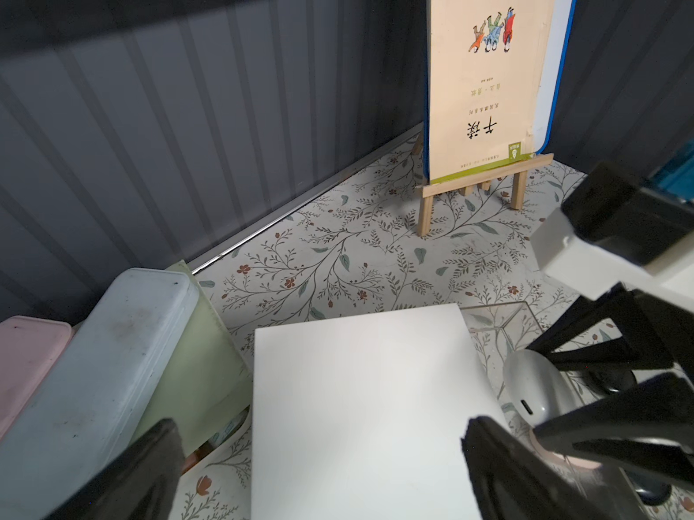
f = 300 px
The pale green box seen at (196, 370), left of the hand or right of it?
left

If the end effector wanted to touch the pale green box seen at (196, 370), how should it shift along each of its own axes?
11.2 centimetres to the left, 11.3 centimetres down, 13.6 centimetres forward

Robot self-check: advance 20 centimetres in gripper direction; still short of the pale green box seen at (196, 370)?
No

